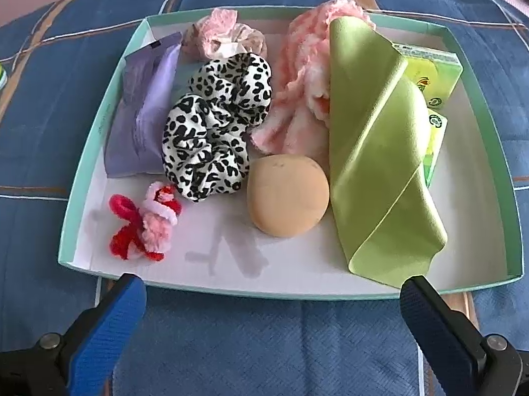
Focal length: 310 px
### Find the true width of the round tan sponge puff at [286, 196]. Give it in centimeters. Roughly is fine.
5 centimeters

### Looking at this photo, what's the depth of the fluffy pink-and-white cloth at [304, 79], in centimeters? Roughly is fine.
18 centimeters

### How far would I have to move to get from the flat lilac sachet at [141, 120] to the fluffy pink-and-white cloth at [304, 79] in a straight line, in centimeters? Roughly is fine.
11 centimeters

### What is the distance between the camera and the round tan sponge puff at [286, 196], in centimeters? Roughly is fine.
17 centimeters

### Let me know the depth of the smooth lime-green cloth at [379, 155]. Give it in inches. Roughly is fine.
6 inches

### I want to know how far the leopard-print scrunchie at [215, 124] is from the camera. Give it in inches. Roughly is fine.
7 inches

